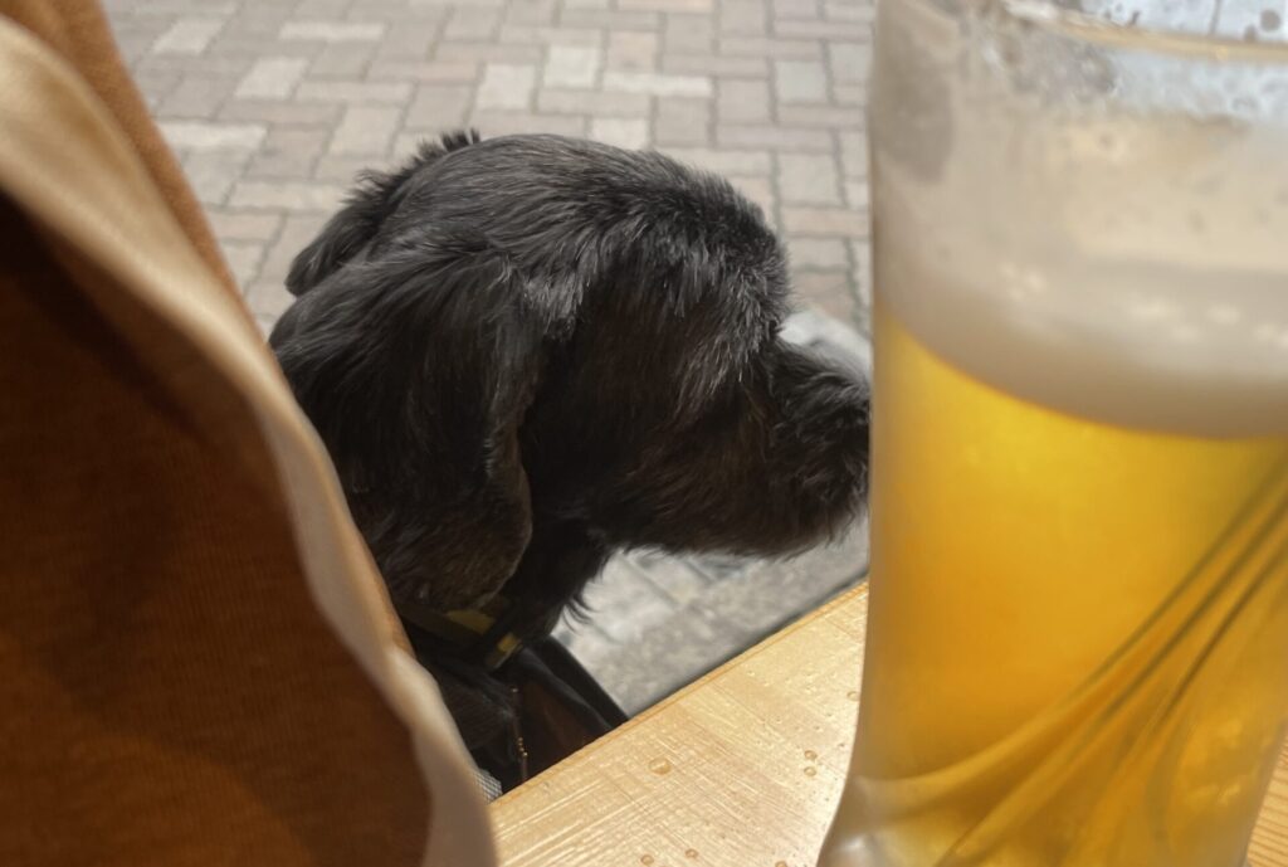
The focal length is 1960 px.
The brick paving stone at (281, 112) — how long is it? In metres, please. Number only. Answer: 0.19
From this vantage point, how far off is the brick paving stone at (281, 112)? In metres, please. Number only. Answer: 3.11
